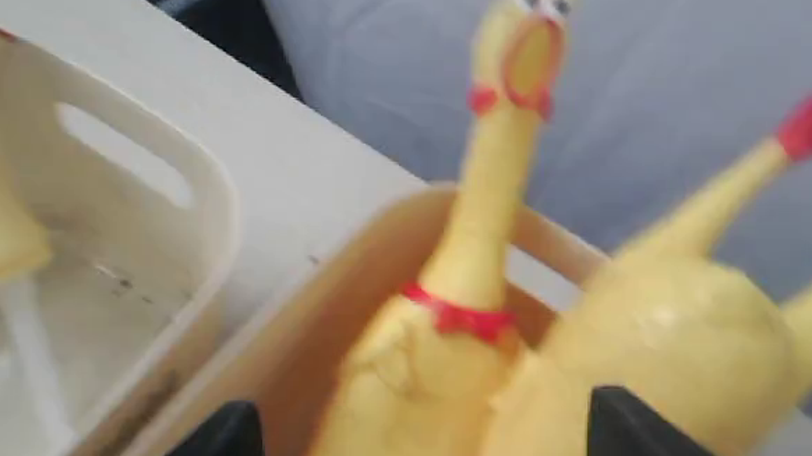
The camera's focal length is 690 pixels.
Were the cream-white bin at pixel (129, 308) exchanged with an item placed at the very middle of the picture, in which direction, right or left, would the item be carried?
left

Suppose a toy car drives from the chicken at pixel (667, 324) straight to the photo's right side. Does it have to cross the middle of the photo?
no

If the wrist turned the camera away from the chicken, would it be turning right or left?
left

